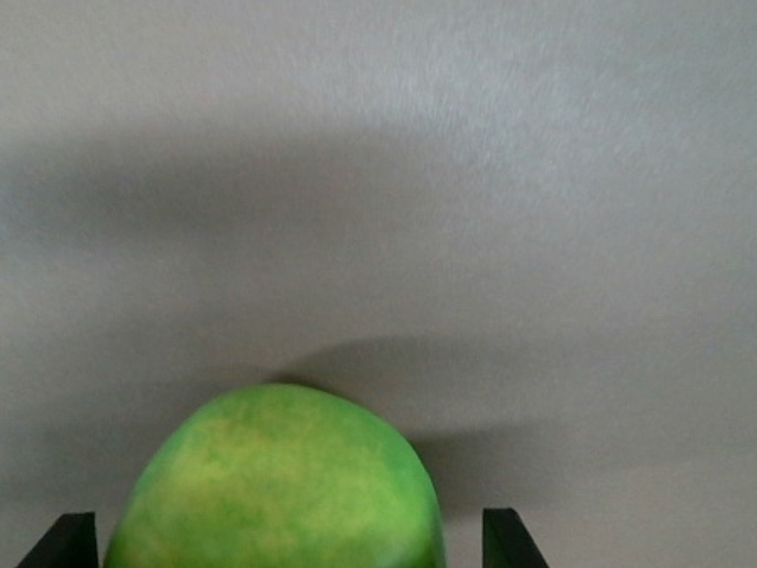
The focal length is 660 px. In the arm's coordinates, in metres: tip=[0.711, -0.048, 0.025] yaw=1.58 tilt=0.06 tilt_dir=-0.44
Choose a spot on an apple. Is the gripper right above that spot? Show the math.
Apple: pixel (274, 553)
Where the gripper would land: (290, 523)
Offset right in the picture ~ 0.000 m
Offset up in the picture ~ 0.015 m, ignoring height (the point only appears below the landing spot because of the viewpoint)
Picture right, in the arm's axes = (cos(yaw), sin(yaw)) = (cos(1.58), sin(1.58)) = (-0.009, 1.000)
Picture up, in the arm's axes = (-sin(yaw), cos(yaw)) = (-1.000, -0.009)
Move = offset right * picture right + offset up * picture up = 0.000 * (-0.009, 1.000) + 0.015 * (-1.000, -0.009) = (-0.015, 0.000) m
New position = tip + move = (0.711, -0.048) + (-0.015, 0.000) = (0.696, -0.048) m
Distance to move = sqrt((-0.015)**2 + 0.000**2) = 0.015 m
Lined up (within 0.02 m)? 0.015 < 0.02, so yes
